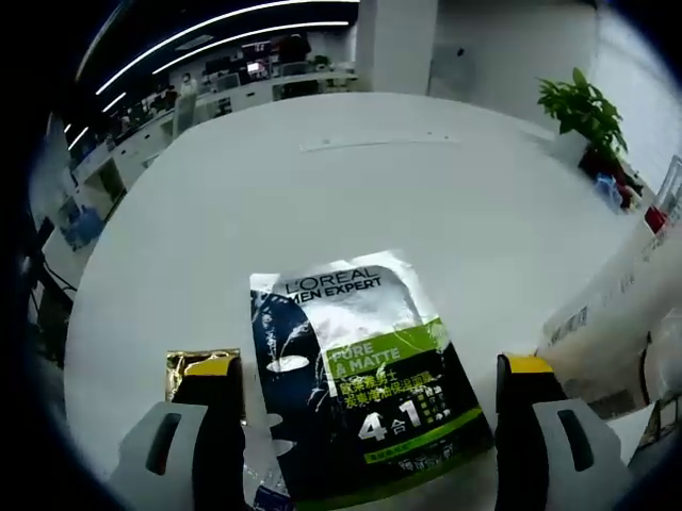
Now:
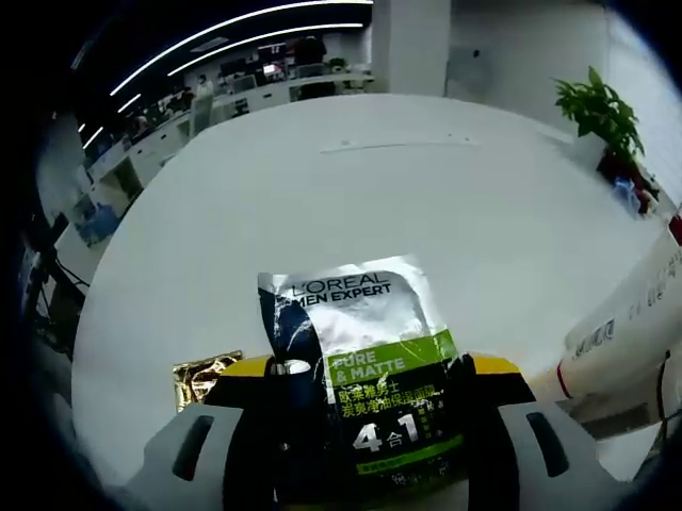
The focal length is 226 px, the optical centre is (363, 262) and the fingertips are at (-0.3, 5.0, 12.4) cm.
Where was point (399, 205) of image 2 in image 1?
[384, 202]
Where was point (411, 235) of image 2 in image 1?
[396, 233]
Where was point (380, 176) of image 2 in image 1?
[365, 173]
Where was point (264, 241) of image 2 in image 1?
[252, 239]
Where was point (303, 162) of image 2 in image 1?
[286, 160]
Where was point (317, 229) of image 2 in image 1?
[304, 226]
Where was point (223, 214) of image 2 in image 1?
[208, 214]
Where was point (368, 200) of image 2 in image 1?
[353, 197]
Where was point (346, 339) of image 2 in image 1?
[343, 332]
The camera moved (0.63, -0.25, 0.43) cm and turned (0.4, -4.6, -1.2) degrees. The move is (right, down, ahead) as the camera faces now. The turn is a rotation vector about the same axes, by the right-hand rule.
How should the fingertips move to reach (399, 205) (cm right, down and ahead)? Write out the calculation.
Match in image 1: (384, 202)
Lens distortion: small
Without the rotation = (384, 202) rotated by (-0.4, 4.6, 1.2) degrees = (404, 204)
Disparity in x = 404 − 399 = 5 px, too small to triangulate
Estimated depth ≈ 21.3 cm
Right of the camera ≈ 3.5 cm
Down from the camera ≈ -5.5 cm
From the fingertips = (right, down, depth) − fingertips = (3.5, -5.5, 21.3) − (-0.3, 5.0, 12.4) = (3.8, -10.5, 8.9) cm
Between the fingers? no
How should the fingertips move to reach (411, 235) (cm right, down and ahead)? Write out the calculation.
Match in image 1: (396, 233)
Lens distortion: small
Without the rotation = (396, 233) rotated by (-0.4, 4.6, 1.2) degrees = (415, 235)
Disparity in x = 415 − 411 = 4 px, too small to triangulate
Estimated depth ≈ 18.7 cm
Right of the camera = (x − centre x) × depth / focal length = (411 − 363) × 18.7 / 226 = 4.0 cm
Down from the camera = (y − centre y) × depth / focal length = (235 − 262) × 18.7 / 226 = -2.2 cm
From the fingertips = (right, down, depth) − fingertips = (4.0, -2.2, 18.7) − (-0.3, 5.0, 12.4) = (4.3, -7.2, 6.3) cm
Between the fingers? no
